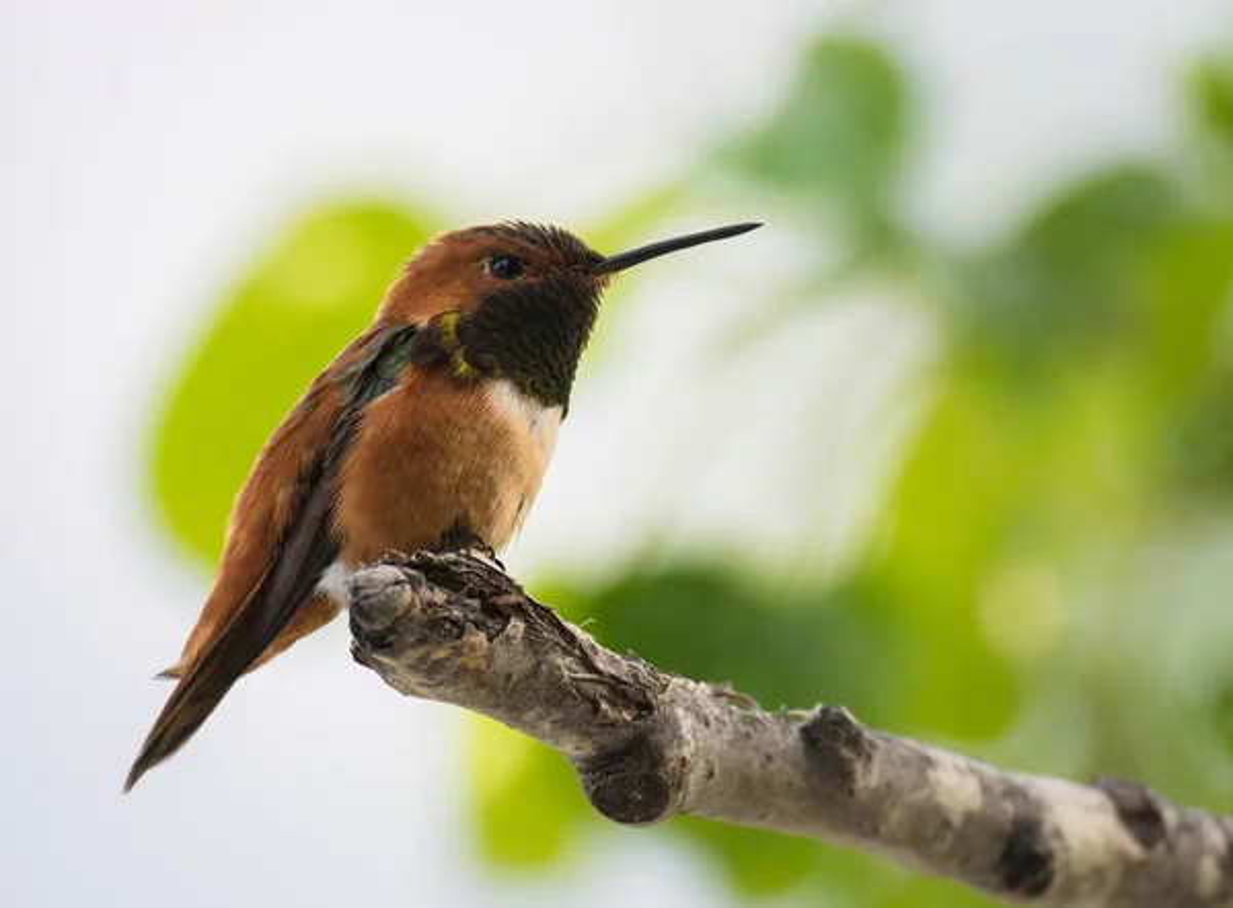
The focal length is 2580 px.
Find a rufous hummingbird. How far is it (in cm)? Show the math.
Position in the image: (401, 444)
Edge pixels: (130, 783), (722, 229)
Apparent size = √((722 - 130)² + (783 - 229)²) = 811 px
Physical size ≈ 7.8 cm
Depth = focal length × physical size / apparent size = 2580 × 7.8 / 811 = 24.8 cm
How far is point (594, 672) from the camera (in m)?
0.216
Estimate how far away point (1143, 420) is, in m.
0.304
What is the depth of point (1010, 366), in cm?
30.1
